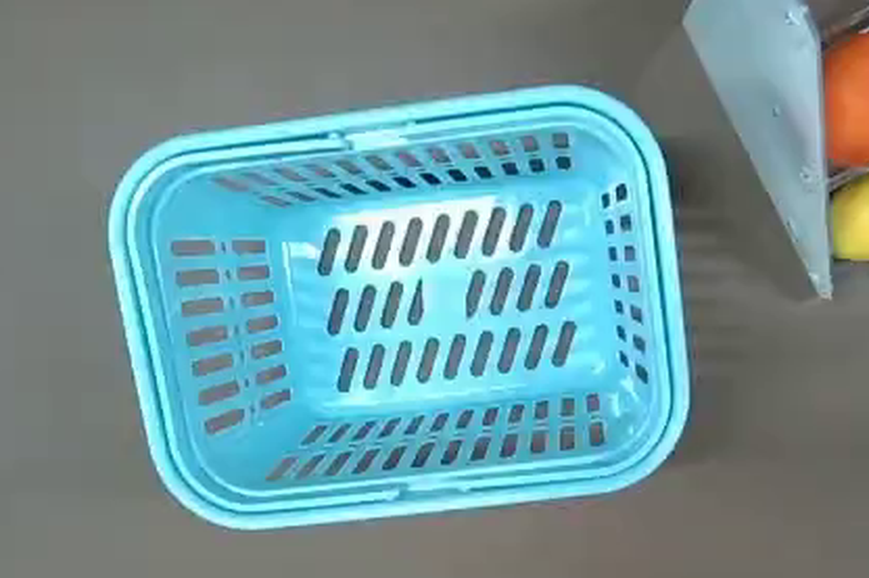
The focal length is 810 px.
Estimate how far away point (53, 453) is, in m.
0.67
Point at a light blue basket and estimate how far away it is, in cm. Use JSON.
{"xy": [393, 311], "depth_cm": 64.3}
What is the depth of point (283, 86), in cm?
62.2
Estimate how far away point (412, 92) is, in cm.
62.0
